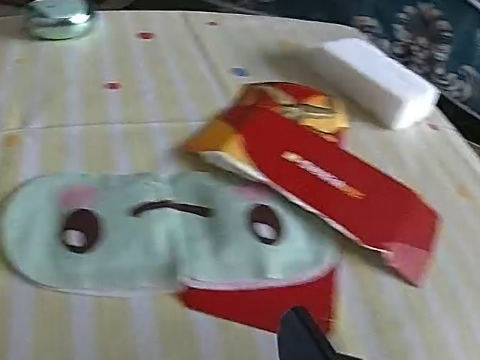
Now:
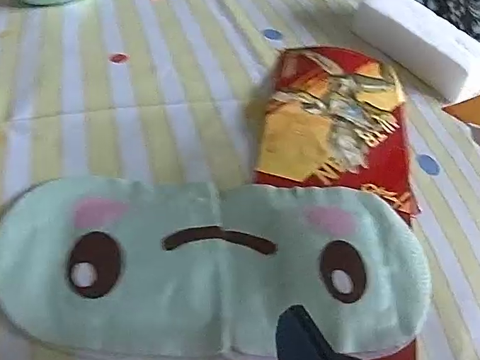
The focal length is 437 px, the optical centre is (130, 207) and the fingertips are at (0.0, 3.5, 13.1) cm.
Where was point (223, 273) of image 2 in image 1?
[176, 231]
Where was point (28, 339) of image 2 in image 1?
[34, 284]
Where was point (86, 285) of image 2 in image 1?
[76, 245]
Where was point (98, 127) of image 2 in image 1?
[93, 136]
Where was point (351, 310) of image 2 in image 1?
[274, 250]
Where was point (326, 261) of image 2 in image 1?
[252, 218]
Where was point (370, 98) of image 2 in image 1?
[314, 122]
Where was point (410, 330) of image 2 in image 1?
[319, 264]
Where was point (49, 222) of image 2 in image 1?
[45, 204]
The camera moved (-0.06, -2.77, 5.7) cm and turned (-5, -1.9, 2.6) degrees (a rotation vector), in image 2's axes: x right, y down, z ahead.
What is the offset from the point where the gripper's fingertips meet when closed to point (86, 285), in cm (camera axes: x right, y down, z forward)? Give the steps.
Match in image 1: (76, 245)
Lens distortion: small
With the camera's turn undone = (76, 245) rotated by (5, 1.9, -2.6) degrees = (92, 209)
Shift in y = 209 − 285 = -76 px
Pixels from centre = 209 − 207 = 2 px
Depth = (focal length × move down − pixels from centre × move ahead) ÷ shift = (437 × (-2.77) − 2 × 5.7) ÷ (-76) = (-1210.49 − 11.4) ÷ (-76) = -1221.89 ÷ (-76) = 16.1 cm
Right of the camera = (x − centre x) × depth ÷ focal length = (86 − 130) × 16.1 ÷ 437 = -1.6 cm
Down from the camera = (y − centre y) × depth ÷ focal length = (285 − 207) × 16.1 ÷ 437 = 2.9 cm
From the fingertips = (right, down, depth) − fingertips = (-1.6, 2.9, 16.1) − (0.0, 3.5, 13.1) = (-1.6, -0.6, 3.0) cm
Between the fingers? no
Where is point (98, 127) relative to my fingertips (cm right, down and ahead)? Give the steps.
Match in image 1: (93, 136)
Lens distortion: small
With the camera's turn undone = (93, 136) rotated by (5, 1.9, -2.6) degrees = (103, 98)
Shift in y = 98 − 127 = -29 px
Pixels from centre = 98 − 207 = -109 px
Depth = (focal length × move down − pixels from centre × move ahead) ÷ shift = (437 × (-2.77) − (-109) × 5.7) ÷ (-29) = (-1210.49 − (-621.3)) ÷ (-29) = -589.19 ÷ (-29) = 20.3 cm
Right of the camera = (x − centre x) × depth ÷ focal length = (98 − 130) × 20.3 ÷ 437 = -1.5 cm
Down from the camera = (y − centre y) × depth ÷ focal length = (127 − 207) × 20.3 ÷ 437 = -3.7 cm
From the fingertips = (right, down, depth) − fingertips = (-1.5, -3.7, 20.3) − (0.0, 3.5, 13.1) = (-1.5, -7.2, 7.2) cm
Between the fingers? no
